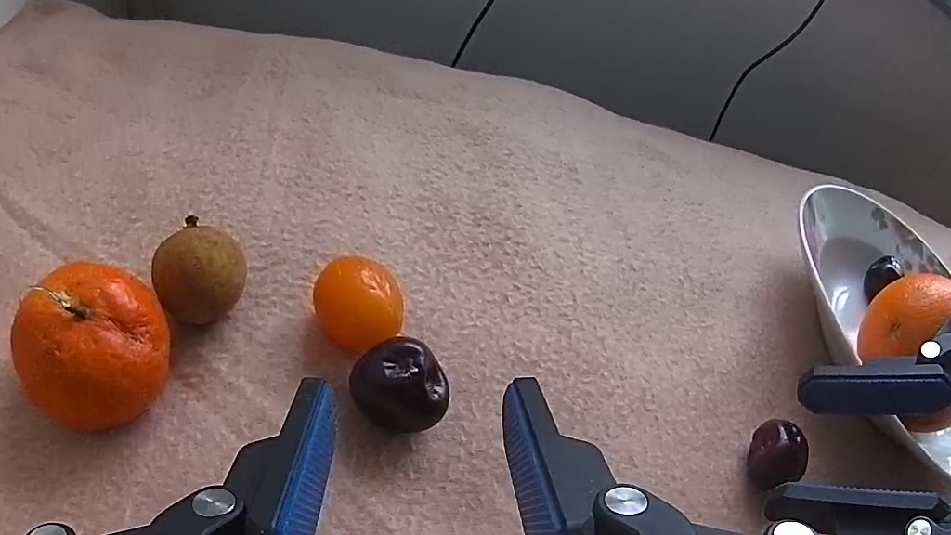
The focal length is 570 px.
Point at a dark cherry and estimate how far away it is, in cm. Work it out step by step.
Position in the image: (397, 385)
Edge pixels: (374, 347), (426, 429)
Size in pixels = √((426 − 374)² + (429 − 347)²) = 97 px
Physical size ≈ 2.5 cm
Distance = focal length × physical size / size in pixels = 570 × 2.5 / 97 = 14.7 cm
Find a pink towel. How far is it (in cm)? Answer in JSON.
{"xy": [567, 243], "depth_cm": 20.8}
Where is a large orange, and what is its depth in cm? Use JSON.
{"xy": [87, 340], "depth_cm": 11.0}
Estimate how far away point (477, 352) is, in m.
0.169
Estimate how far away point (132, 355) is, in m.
0.117
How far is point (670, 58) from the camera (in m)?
0.414
